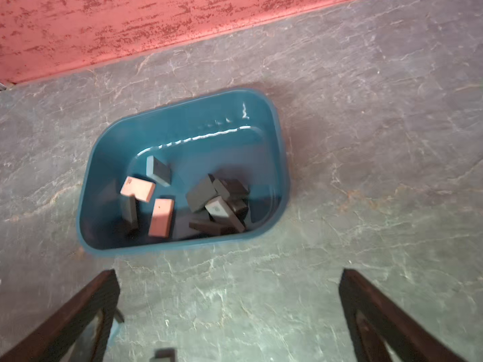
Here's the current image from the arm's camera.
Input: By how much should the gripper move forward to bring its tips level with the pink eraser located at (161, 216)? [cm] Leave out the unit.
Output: 17
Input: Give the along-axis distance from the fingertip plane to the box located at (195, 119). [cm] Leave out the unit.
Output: 24
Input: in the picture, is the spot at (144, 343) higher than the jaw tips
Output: no
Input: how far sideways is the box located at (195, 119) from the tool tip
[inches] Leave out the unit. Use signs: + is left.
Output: 2
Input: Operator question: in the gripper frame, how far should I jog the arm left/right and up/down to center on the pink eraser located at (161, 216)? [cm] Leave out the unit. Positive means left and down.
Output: 9, 11
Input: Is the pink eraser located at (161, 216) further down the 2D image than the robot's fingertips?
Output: no
